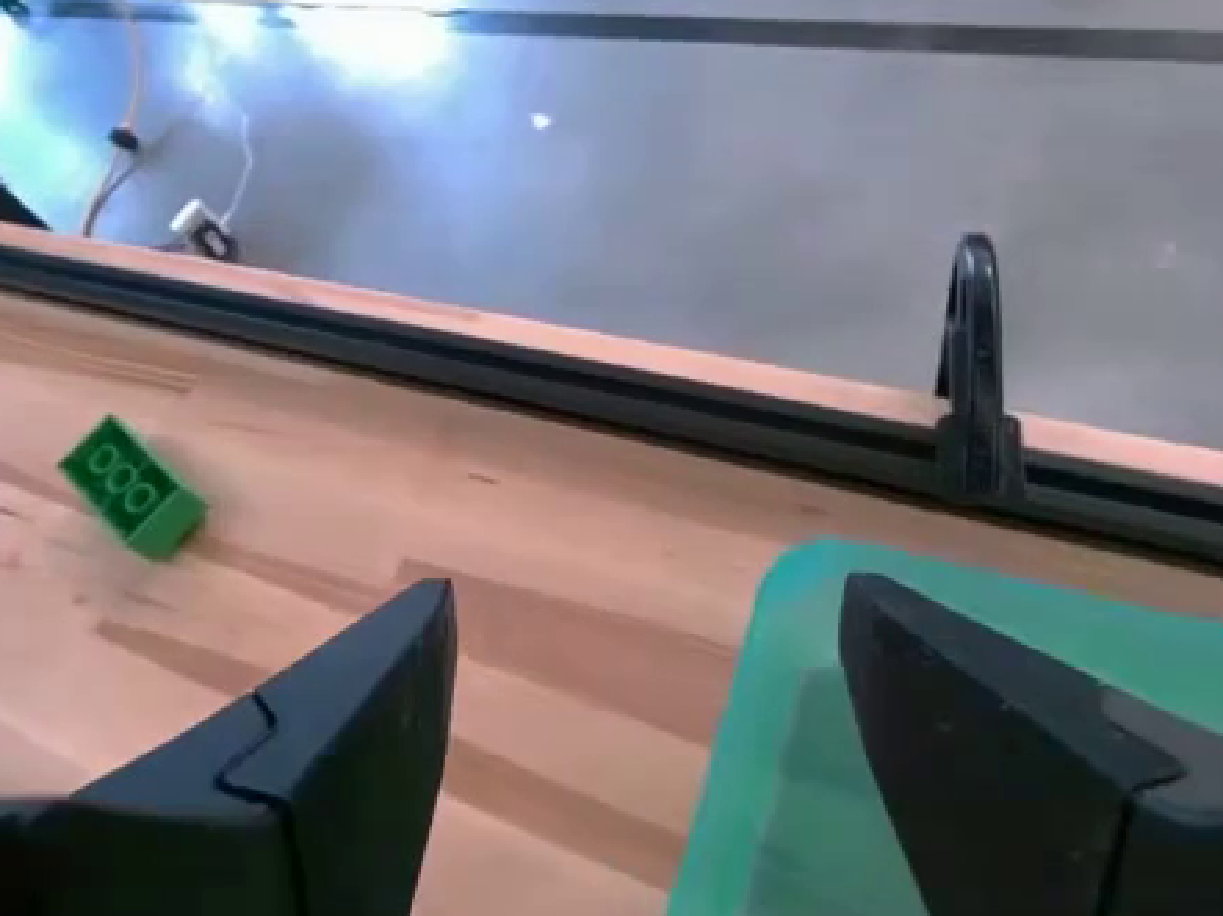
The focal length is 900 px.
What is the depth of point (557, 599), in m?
0.322
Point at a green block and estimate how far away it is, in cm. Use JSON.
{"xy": [153, 510], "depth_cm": 36.5}
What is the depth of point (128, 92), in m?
2.314
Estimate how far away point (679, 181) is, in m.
1.631
